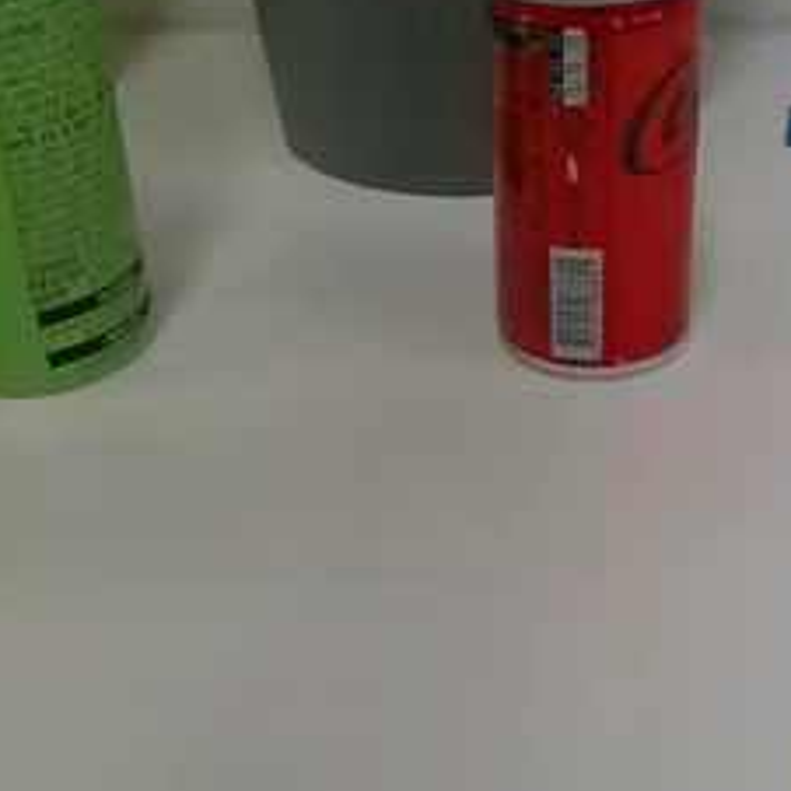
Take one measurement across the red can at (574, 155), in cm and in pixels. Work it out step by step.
True size ≈ 4.8 cm
Edges: (498, 155), (694, 155)
Size in the image = 694 - 498 = 196 px
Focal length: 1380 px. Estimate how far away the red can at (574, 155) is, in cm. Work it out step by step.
Depth = focal length * true size / size in the image = 1380 * 4.8 / 196 = 33.8 cm
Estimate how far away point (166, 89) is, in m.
0.588
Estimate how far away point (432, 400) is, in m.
0.362
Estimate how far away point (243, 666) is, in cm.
28.5
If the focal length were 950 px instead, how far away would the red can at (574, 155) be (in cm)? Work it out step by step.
Depth = focal length * true size / size in the image = 950 * 4.8 / 196 = 23.3 cm
